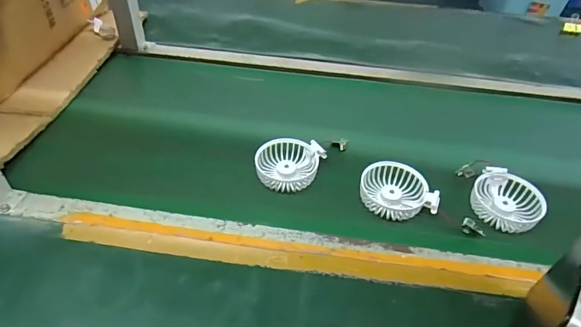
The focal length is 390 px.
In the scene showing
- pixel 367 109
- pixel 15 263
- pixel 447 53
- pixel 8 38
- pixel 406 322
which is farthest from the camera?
pixel 367 109

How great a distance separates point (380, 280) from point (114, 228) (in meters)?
0.331

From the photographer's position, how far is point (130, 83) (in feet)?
2.642

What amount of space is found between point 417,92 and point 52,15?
0.917 metres

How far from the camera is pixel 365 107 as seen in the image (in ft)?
4.023

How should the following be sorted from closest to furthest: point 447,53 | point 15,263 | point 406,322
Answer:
point 406,322 < point 15,263 < point 447,53

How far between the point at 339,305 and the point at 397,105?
0.874 metres

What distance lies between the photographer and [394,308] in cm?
43.0

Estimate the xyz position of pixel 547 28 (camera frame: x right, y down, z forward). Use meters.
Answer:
(0.619, -0.326, 0.949)

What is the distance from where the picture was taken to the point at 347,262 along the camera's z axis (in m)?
0.468

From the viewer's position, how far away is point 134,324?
42.2 cm

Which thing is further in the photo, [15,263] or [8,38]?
[8,38]

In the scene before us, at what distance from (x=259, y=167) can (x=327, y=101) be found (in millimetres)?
709

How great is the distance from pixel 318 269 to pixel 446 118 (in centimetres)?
81.9

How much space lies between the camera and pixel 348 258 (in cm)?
47.3

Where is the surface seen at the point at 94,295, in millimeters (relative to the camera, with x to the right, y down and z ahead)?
(-222, 150, 447)

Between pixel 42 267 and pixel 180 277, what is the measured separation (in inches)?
6.40

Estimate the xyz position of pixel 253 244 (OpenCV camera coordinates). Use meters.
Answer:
(-0.046, 0.099, 0.485)

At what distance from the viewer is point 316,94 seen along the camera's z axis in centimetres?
121.5

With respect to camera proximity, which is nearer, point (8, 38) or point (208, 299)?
point (208, 299)

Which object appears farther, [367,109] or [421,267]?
[367,109]

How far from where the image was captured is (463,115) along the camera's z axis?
1.092m

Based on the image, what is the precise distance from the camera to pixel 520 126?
1007mm
